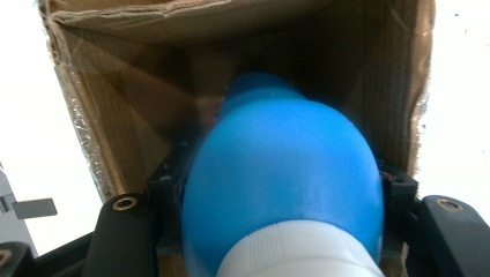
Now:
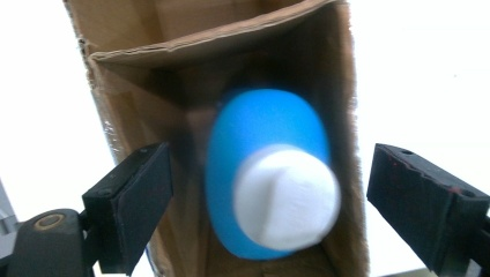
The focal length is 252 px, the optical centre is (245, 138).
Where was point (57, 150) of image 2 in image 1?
[55, 132]
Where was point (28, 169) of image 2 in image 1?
[26, 149]
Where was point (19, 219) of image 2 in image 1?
[17, 199]
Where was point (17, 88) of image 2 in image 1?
[15, 62]
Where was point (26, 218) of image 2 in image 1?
[24, 199]
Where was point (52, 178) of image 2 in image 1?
[50, 160]
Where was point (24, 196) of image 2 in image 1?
[23, 177]
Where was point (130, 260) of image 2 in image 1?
on the gripper
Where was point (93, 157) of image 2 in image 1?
hidden
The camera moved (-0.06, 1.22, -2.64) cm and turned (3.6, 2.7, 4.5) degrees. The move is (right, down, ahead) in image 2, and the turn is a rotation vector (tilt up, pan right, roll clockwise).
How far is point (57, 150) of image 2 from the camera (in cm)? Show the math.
Match in image 1: (55, 132)
Lens distortion: small
Corrected for the turn = (55, 132) rotated by (-3.6, -2.7, -4.5) degrees = (36, 164)
Disparity in x = 36 - 57 = -21 px
Pixels from centre = 36 - 245 = -209 px
Depth = (focal length × move right - pixels from centre × move ahead) / disparity = (252 × (-0.06) - (-209) × (-2.64)) / (-21) = (-15.12 - 551.76) / (-21) = -566.88 / (-21) = 27.0 cm
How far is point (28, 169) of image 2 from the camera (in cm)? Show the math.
Match in image 1: (26, 149)
Lens distortion: small
Corrected for the turn = (26, 149) rotated by (-3.6, -2.7, -4.5) degrees = (5, 184)
Disparity in x = 5 - 28 = -23 px
Pixels from centre = 5 - 245 = -240 px
Depth = (focal length × move right - pixels from centre × move ahead) / disparity = (252 × (-0.06) - (-240) × (-2.64)) / (-23) = (-15.12 - 633.6) / (-23) = -648.72 / (-23) = 28.2 cm
